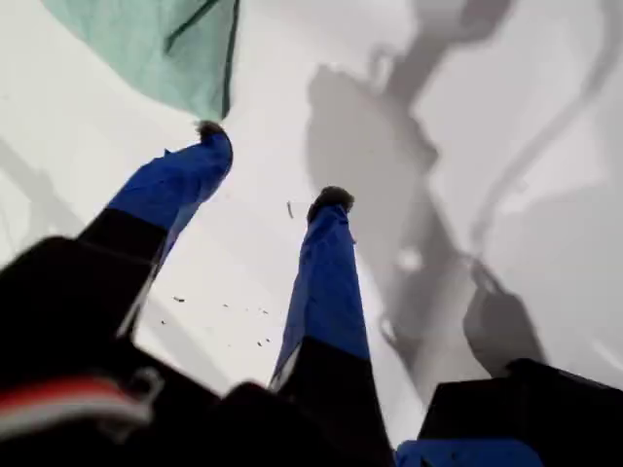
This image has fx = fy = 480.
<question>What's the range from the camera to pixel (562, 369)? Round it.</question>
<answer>23 cm</answer>
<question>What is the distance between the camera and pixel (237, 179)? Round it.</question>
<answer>30 cm</answer>
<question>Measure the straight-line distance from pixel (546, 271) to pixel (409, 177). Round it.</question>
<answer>8 cm</answer>
